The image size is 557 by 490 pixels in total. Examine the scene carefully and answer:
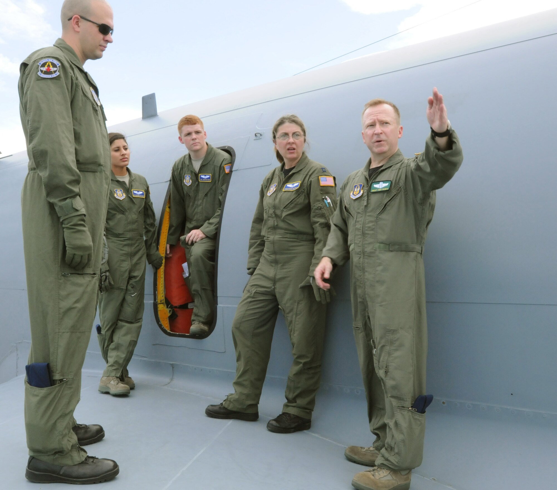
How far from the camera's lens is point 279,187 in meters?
3.11

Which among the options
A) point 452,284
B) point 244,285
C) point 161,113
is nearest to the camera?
point 452,284

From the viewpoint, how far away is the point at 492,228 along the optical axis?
2420 millimetres

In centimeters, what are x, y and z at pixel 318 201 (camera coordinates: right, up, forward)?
(24, 27, 294)

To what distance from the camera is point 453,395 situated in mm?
2496

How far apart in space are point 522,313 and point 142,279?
2758mm

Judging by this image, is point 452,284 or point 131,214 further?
point 131,214

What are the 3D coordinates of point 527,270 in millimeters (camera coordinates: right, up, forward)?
(1195, -123, 2312)

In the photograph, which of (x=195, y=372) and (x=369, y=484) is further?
(x=195, y=372)

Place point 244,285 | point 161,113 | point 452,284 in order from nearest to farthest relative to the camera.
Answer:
point 452,284 → point 244,285 → point 161,113

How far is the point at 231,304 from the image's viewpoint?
11.3 feet

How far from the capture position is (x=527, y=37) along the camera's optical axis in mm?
2574

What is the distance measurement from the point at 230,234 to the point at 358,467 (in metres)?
1.81

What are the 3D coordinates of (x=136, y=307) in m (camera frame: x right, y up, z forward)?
(-1.13, -0.49, 3.82)

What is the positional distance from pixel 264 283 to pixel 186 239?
1099mm

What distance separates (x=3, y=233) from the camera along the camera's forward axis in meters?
5.33

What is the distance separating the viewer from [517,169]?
2.39m

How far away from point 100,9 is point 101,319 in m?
2.33

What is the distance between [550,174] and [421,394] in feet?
3.97

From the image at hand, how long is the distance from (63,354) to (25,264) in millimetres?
436

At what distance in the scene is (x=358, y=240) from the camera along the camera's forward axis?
2441 millimetres

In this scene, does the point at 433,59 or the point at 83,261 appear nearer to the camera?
the point at 83,261

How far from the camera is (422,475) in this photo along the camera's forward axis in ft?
7.59
